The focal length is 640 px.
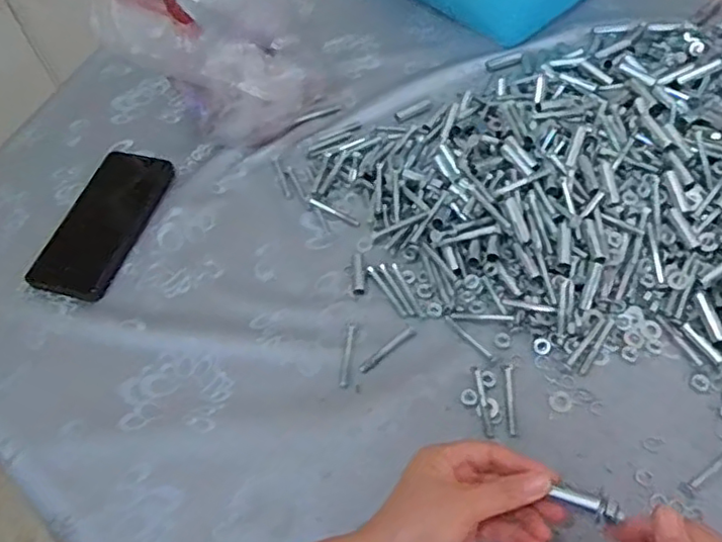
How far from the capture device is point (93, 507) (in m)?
0.46

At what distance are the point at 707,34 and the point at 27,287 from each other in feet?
2.34

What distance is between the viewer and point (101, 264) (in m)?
0.58

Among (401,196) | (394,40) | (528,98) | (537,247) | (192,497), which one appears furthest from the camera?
(394,40)

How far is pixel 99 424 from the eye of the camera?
1.635 feet

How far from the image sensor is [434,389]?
19.56 inches

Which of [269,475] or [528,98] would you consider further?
[528,98]

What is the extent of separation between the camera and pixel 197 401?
1.642ft

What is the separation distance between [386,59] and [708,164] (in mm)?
362

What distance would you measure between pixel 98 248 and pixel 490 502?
0.42 metres

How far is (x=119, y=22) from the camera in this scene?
0.52 m

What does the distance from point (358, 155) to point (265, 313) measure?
19.1cm

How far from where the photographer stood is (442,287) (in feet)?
1.77

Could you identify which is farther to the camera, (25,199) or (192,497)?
(25,199)

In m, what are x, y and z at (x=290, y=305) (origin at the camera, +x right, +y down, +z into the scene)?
(-0.060, 0.030, 0.544)

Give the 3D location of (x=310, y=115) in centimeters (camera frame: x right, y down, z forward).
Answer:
(-5.3, -16.4, 67.3)

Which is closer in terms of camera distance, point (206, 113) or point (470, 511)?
point (470, 511)

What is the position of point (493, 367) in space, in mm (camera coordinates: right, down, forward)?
(104, 76, 499)

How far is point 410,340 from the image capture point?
0.52 metres

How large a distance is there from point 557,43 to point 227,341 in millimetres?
490

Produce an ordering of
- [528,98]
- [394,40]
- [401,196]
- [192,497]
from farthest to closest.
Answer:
[394,40]
[528,98]
[401,196]
[192,497]

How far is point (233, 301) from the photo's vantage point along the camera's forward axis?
55.5 centimetres

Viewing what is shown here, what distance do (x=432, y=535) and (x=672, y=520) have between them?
13.3cm
